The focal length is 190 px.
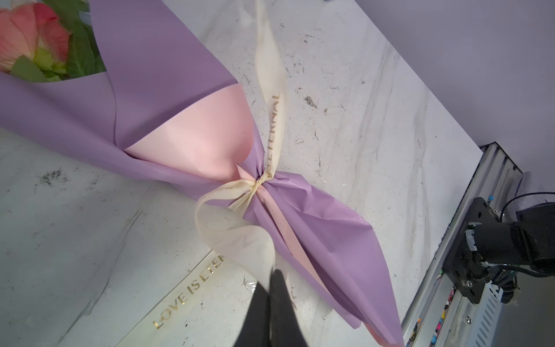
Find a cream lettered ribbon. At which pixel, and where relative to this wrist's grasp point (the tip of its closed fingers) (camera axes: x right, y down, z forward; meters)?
[258,181], offset (-0.014, -0.041, 0.106)

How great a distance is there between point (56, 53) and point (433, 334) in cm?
57.8

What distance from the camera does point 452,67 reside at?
0.490 meters

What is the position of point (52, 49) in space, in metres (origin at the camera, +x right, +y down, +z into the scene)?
(-0.223, -0.115, 0.198)

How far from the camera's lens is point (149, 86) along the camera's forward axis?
0.201m

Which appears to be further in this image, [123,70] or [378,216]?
[378,216]

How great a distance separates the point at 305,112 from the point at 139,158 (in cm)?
25.8

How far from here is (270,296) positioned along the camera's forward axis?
0.249 ft

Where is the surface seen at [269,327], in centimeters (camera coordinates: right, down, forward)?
(-0.1, 4.8, 6.5)

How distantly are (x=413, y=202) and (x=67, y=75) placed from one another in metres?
0.515

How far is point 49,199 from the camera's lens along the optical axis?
19.8cm

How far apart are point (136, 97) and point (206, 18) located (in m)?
0.221

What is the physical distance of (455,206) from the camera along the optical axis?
0.384 metres

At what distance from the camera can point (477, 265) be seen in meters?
0.336

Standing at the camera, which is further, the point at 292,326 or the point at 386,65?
the point at 386,65

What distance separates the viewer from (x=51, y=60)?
194 millimetres

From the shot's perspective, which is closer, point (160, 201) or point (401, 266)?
point (160, 201)

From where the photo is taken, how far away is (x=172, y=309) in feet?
0.657
